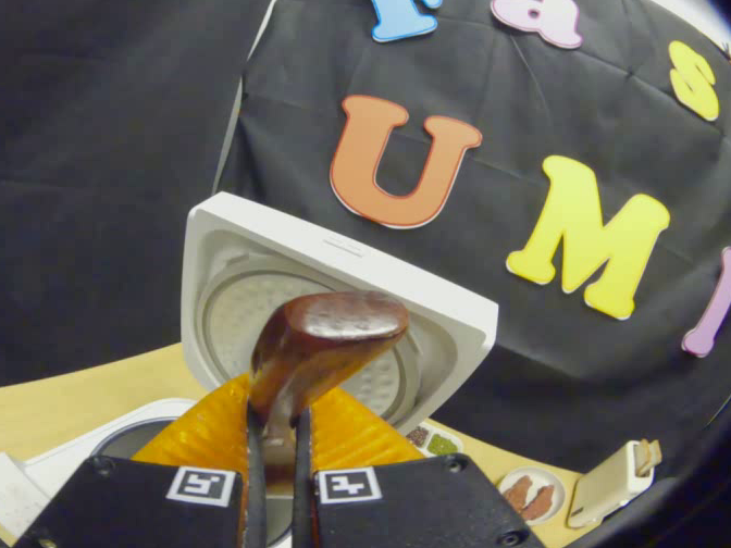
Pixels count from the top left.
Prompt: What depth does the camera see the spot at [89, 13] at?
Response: 44.8 centimetres

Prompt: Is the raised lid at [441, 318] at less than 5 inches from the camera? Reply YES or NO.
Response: NO

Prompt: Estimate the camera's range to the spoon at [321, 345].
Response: 7.2 centimetres

